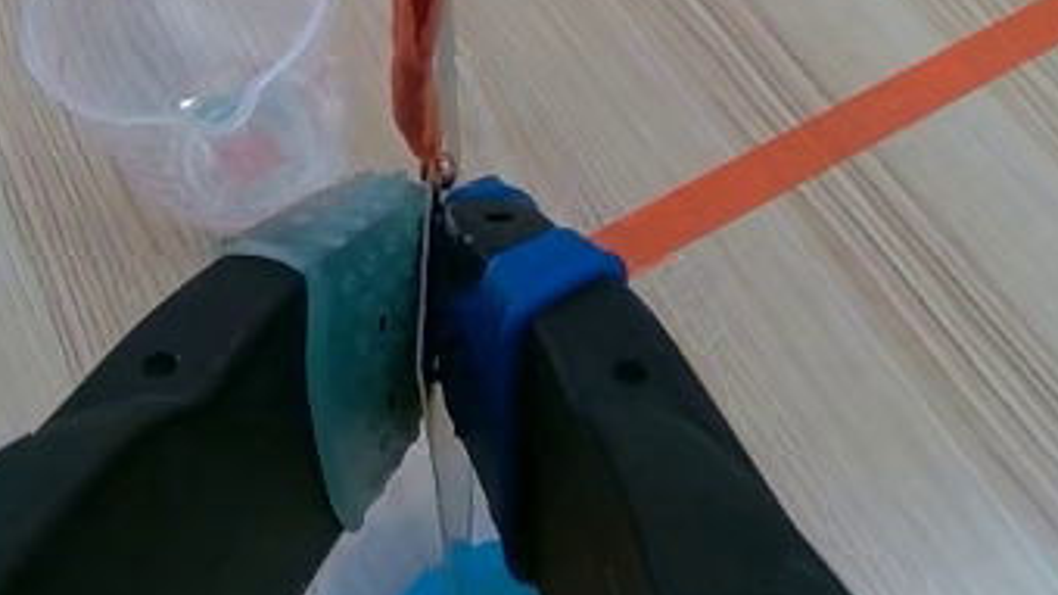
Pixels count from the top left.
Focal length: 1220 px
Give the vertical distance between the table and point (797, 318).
0.0 cm
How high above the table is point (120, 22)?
5.7 cm
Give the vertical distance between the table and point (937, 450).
0.0 cm
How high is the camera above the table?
37.0 cm
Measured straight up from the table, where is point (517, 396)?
27.5 cm
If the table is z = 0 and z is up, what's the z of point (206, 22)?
3.1 cm
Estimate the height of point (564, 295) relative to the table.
28.0 cm
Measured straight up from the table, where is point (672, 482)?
29.4 cm
